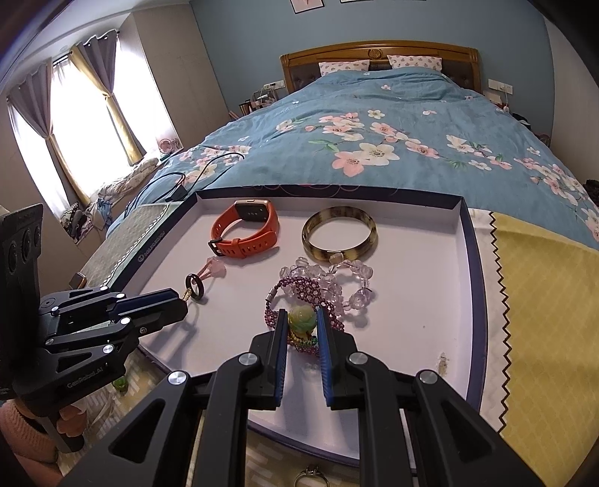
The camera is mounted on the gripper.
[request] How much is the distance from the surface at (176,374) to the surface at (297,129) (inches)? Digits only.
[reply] 24.7
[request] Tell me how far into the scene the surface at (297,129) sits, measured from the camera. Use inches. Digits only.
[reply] 21.8
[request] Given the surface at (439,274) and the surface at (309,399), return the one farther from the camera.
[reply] surface at (439,274)
